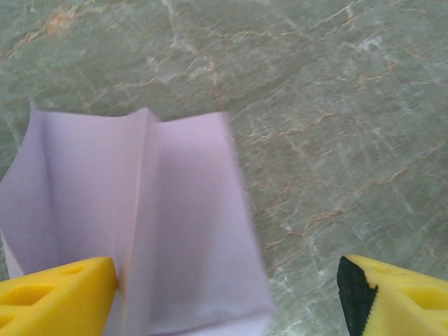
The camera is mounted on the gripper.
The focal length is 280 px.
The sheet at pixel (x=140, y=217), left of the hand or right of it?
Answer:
left
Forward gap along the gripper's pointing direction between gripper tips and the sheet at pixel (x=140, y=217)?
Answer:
0.043 meters
